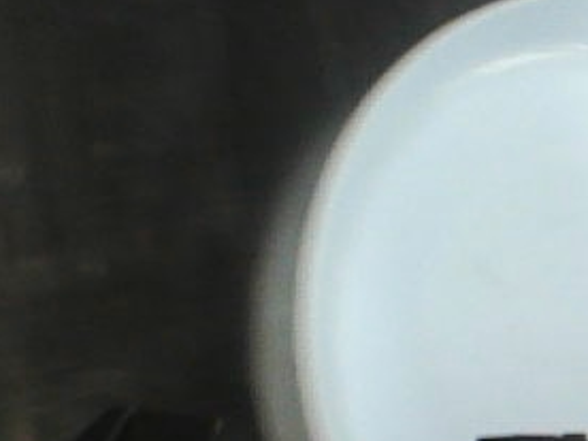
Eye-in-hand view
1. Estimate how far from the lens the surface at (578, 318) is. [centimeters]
It's 27 centimeters away.
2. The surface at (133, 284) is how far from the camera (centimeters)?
It's roughly 24 centimeters from the lens.
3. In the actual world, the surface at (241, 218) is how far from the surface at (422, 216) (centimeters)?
5 centimeters or so.
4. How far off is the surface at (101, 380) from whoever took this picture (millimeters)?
Roughly 238 millimeters.
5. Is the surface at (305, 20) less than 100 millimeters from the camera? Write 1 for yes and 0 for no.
0
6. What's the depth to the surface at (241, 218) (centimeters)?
I'd say 26 centimeters.
